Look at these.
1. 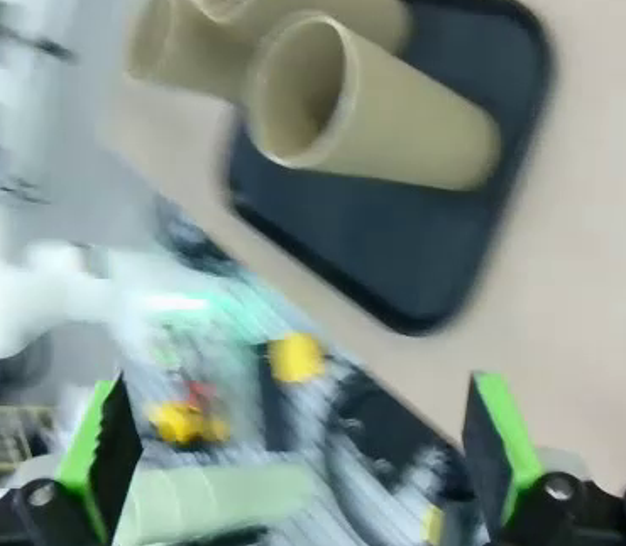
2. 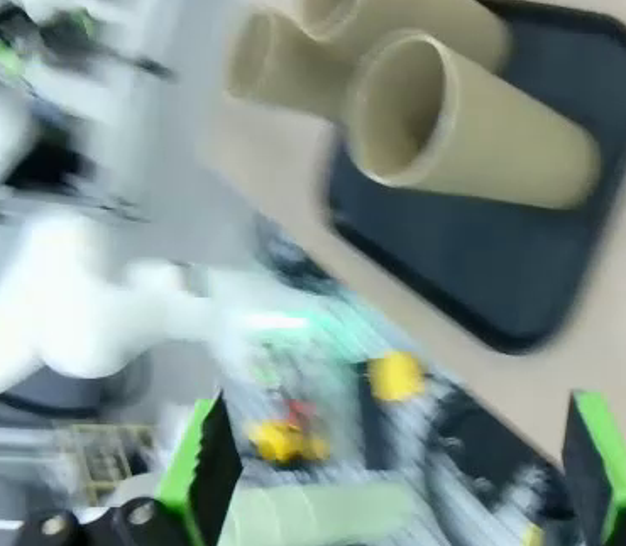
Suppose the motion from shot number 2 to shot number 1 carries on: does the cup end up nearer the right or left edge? left
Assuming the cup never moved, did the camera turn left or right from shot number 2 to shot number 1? right
